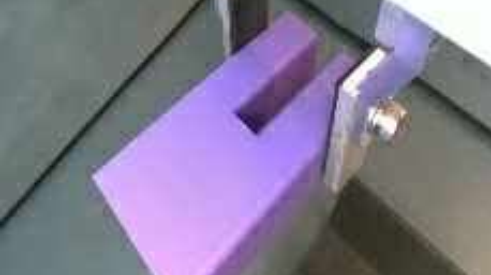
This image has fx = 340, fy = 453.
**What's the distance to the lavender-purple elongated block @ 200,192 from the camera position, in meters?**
About 0.120 meters

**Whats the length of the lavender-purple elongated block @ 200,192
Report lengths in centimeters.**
About 10.5 centimeters

